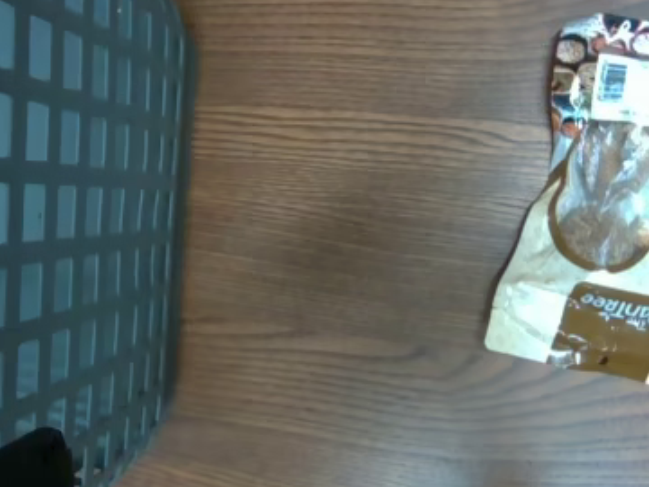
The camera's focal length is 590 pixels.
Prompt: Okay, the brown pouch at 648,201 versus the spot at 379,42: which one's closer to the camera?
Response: brown pouch at 648,201

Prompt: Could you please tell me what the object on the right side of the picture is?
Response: It is a brown and cream food pouch with a clear window, lying on the wooden surface.

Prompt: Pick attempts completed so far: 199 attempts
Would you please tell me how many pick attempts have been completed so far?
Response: 199 attempts

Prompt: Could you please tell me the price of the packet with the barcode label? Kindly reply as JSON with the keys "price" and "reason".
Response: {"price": null, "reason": "The price can't be told from this photo."}

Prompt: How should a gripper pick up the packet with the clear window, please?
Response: Pinch it gently by an edge or a fold, as the packet is flexible and could crumple or slip.

